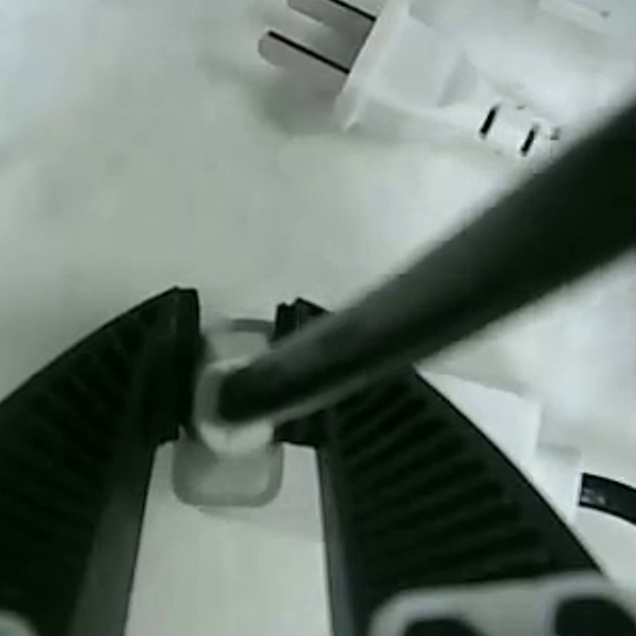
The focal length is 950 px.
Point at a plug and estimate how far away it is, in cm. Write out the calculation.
Location: (402, 82)
Edges: (370, 129), (447, 37)
Size in pixels = sqrt((447 - 370)**2 + (129 - 37)**2) = 120 px
Real size ~ 2.0 cm
Distance = focal length * real size / size in pixels = 950 * 2.0 / 120 = 15.8 cm
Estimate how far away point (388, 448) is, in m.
0.103
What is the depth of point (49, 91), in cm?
17.0
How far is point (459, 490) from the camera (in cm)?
9.6
